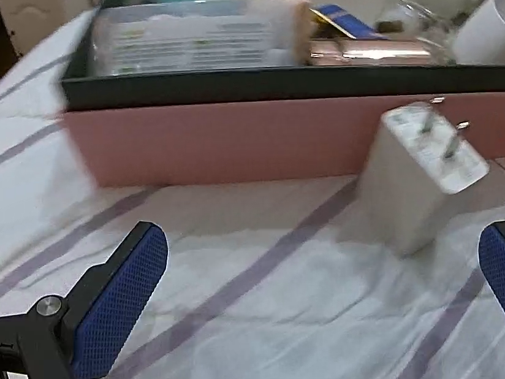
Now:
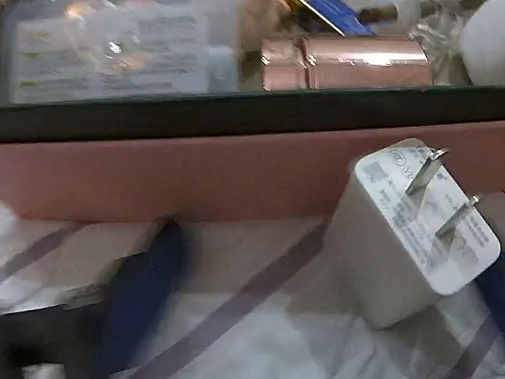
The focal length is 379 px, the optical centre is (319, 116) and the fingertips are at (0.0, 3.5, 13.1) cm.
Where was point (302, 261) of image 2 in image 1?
[343, 205]
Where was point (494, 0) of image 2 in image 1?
[477, 13]
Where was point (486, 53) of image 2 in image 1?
[474, 53]
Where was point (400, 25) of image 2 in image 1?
[406, 35]
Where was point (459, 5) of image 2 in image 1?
[451, 21]
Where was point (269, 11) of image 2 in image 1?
[306, 25]
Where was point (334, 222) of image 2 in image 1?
[365, 172]
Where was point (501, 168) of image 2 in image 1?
[488, 138]
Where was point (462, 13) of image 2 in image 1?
[453, 27]
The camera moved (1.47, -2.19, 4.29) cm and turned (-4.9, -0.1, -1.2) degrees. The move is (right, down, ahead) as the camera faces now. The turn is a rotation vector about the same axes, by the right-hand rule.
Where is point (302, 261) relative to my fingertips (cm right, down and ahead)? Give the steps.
Same point in image 1: (343, 205)
Lens distortion: small
Without the rotation = (343, 205) rotated by (4.9, 0.1, 1.2) degrees = (342, 172)
Disparity in y = 172 - 261 = -89 px
Pixels from centre = 172 - 116 = 56 px
Depth = (focal length * move down - pixels from centre * move ahead) / disparity = (379 * (-2.19) - 56 * 4.29) / (-89) = (-830.01 - 240.24) / (-89) = -1070.25 / (-89) = 12.0 cm
Right of the camera ~ -0.6 cm
Down from the camera ~ 4.9 cm
Offset = (right, down, depth) - fingertips = (-0.6, 4.9, 12.0) - (0.0, 3.5, 13.1) = (-0.6, 1.4, -1.1) cm
If I closed now, would that point be between the fingertips? maybe
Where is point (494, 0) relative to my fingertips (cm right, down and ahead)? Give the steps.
Same point in image 1: (477, 13)
Lens distortion: too large to triangulate
Depth by eye ~ 15.2 cm
Right of the camera ~ 7.9 cm
Down from the camera ~ -5.2 cm
Offset = (right, down, depth) - fingertips = (7.9, -5.2, 15.2) - (0.0, 3.5, 13.1) = (7.9, -8.7, 2.1) cm
If I closed now, would that point be between the fingertips? no
